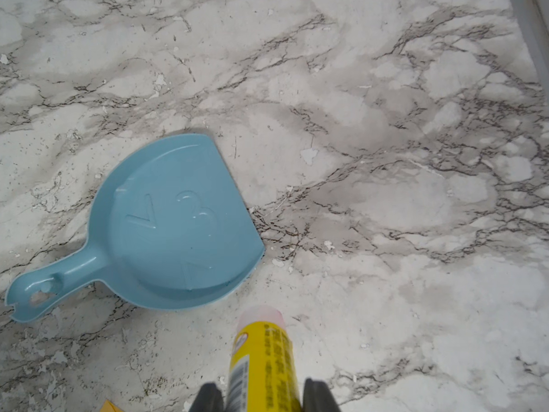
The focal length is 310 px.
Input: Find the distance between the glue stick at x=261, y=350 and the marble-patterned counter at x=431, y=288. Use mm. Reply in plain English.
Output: The vector from the glue stick at x=261, y=350 to the marble-patterned counter at x=431, y=288 has a length of 214 mm.
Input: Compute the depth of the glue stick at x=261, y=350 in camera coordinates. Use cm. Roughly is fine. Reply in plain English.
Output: The estimated depth of the glue stick at x=261, y=350 from the camera is 9 cm.
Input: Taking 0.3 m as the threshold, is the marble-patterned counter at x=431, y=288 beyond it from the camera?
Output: No.
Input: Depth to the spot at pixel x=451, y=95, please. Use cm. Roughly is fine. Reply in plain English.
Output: Seen from the camera, the spot at pixel x=451, y=95 lies at a depth of 30 cm.
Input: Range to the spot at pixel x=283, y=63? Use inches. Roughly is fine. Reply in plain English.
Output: From where the picture was taken, the spot at pixel x=283, y=63 is about 12 in away.
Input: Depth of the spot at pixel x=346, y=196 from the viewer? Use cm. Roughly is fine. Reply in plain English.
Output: The range from the camera to the spot at pixel x=346, y=196 is 28 cm.
